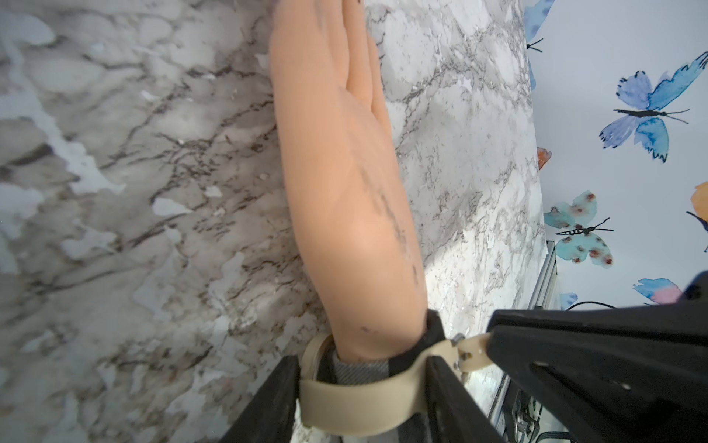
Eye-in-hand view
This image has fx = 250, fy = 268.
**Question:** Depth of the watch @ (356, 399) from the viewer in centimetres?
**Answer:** 7.2 centimetres

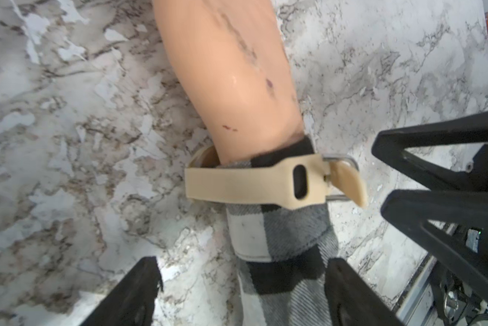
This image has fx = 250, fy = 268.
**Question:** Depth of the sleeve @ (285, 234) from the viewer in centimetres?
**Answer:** 10.7 centimetres

